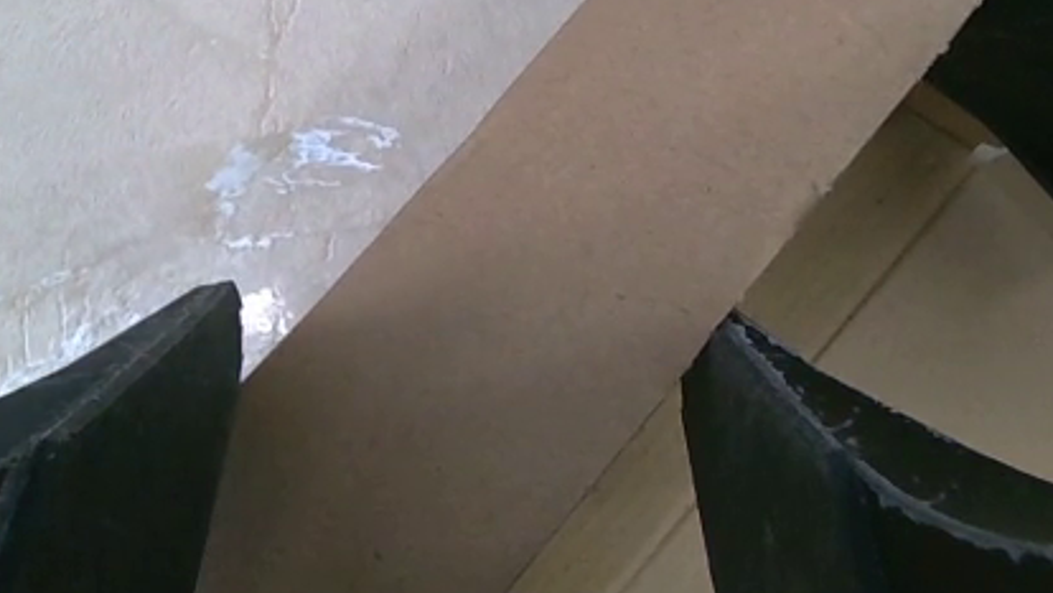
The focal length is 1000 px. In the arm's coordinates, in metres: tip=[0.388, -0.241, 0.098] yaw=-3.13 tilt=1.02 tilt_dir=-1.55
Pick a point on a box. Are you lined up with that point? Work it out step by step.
Box: pixel (436, 416)
Where the gripper would land if lowered straight down: (457, 314)
Offset right in the picture ≈ -0.002 m
Offset up in the picture ≈ -0.014 m
Picture right, in the arm's axes = (cos(yaw), sin(yaw)) = (cos(-3.13), sin(-3.13)) = (-1.000, -0.012)
Picture up, in the arm's axes = (-sin(yaw), cos(yaw)) = (0.012, -1.000)
Move = offset right × picture right + offset up × picture up = -0.002 × (-1.000, -0.012) + (-0.014) × (0.012, -1.000) = (0.002, 0.014) m
New position = tip + move = (0.388, -0.241) + (0.002, 0.014) = (0.390, -0.227) m
Distance to move = √(0.002² + 0.014²) = 0.014 m
Lined up (within 0.02 m)? 0.014 < 0.02, so yes
